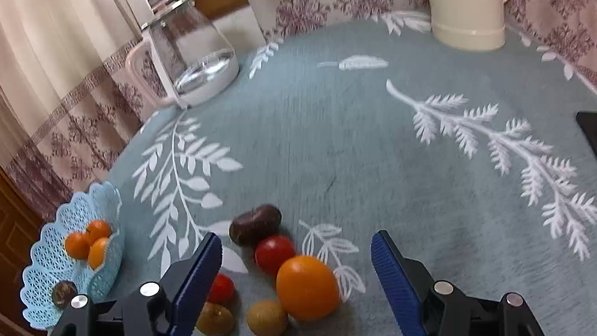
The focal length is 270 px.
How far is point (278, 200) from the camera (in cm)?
23.3
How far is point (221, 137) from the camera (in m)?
0.338
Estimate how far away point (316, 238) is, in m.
0.193
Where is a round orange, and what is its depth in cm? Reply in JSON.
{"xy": [307, 287], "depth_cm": 13.9}
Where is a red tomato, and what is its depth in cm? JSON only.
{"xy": [273, 250], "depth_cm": 17.1}
